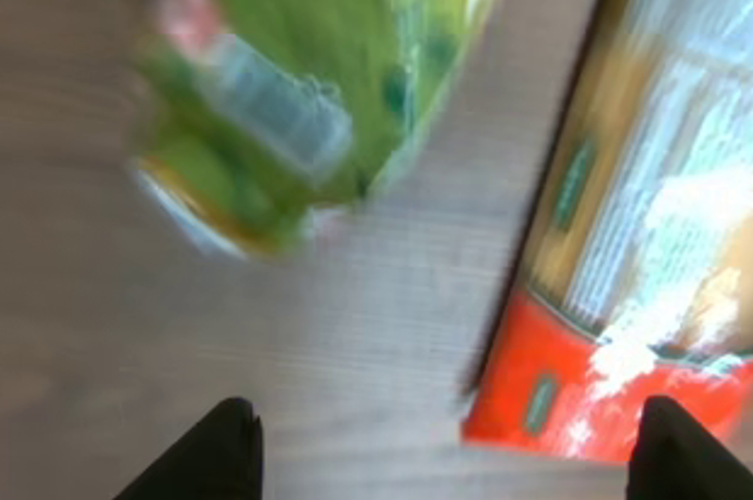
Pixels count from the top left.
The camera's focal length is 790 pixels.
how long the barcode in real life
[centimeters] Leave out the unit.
3.8

